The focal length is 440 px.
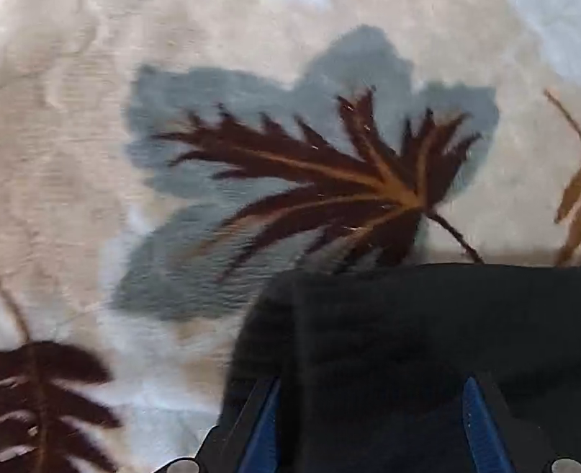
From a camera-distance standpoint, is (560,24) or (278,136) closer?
(278,136)

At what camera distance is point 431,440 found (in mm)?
138

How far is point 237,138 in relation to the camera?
0.507 feet

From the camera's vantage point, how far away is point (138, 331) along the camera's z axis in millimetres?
138

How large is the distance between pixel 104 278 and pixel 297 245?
0.221 feet

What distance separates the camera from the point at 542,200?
179mm

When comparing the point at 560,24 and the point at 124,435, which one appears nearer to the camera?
the point at 124,435

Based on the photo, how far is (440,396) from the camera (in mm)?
142

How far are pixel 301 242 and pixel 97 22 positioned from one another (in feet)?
0.384

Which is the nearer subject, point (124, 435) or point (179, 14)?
point (124, 435)

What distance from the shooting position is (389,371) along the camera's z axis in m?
0.140

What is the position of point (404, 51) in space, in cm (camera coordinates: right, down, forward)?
(4.5, -7.9, 17.2)

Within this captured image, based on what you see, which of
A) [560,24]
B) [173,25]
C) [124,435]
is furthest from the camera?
[560,24]

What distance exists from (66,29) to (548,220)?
22.2 cm

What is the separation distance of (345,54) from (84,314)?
13.5 cm

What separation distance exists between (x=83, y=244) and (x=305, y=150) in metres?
0.084

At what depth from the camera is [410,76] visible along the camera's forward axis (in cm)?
17.1

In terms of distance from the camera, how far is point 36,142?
0.449 ft

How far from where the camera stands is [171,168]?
0.486 feet

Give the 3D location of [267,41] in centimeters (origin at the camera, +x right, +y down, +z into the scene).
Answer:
(-1.1, -7.5, 16.0)

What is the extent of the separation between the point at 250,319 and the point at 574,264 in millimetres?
153

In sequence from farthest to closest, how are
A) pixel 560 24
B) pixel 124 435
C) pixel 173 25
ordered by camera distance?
pixel 560 24 → pixel 173 25 → pixel 124 435

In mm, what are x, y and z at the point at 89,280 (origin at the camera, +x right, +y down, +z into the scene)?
(-68, 13, 137)
